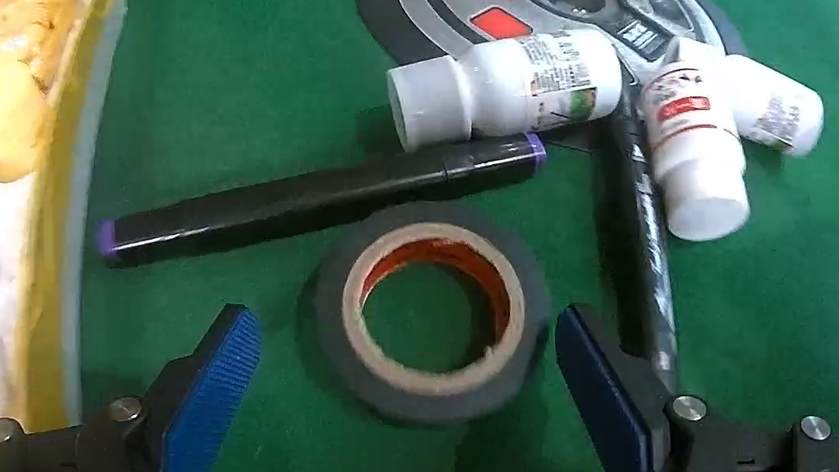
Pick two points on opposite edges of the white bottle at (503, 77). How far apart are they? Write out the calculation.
Real size ~ 3.1 cm
Edge pixels: (497, 41), (513, 133)
Apparent size = sqrt((513 - 497)**2 + (133 - 41)**2) = 93 px
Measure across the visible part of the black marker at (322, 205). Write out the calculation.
Real size ~ 1.7 cm
Edge pixels: (315, 171), (327, 227)
Apparent size = sqrt((327 - 315)**2 + (227 - 171)**2) = 57 px
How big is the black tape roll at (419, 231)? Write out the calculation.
Real size ~ 5.9 cm
Edge pixels: (316, 312), (548, 312)
Apparent size = 548 - 316 = 232 px
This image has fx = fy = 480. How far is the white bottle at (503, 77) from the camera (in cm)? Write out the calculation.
Depth = focal length * real size / apparent size = 480 * 3.1 / 93 = 16.0 cm
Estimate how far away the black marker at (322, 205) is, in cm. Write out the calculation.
Depth = focal length * real size / apparent size = 480 * 1.7 / 57 = 14.3 cm
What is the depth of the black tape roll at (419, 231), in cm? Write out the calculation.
Depth = focal length * real size / apparent size = 480 * 5.9 / 232 = 12.2 cm
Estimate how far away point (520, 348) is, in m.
0.112
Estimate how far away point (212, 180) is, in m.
0.158
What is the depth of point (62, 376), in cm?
10.1
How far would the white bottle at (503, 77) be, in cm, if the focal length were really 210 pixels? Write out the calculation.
Depth = focal length * real size / apparent size = 210 * 3.1 / 93 = 7.0 cm
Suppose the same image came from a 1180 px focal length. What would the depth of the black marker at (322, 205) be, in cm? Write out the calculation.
Depth = focal length * real size / apparent size = 1180 * 1.7 / 57 = 35.2 cm
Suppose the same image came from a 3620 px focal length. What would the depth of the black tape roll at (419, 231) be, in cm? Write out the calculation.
Depth = focal length * real size / apparent size = 3620 * 5.9 / 232 = 92.1 cm
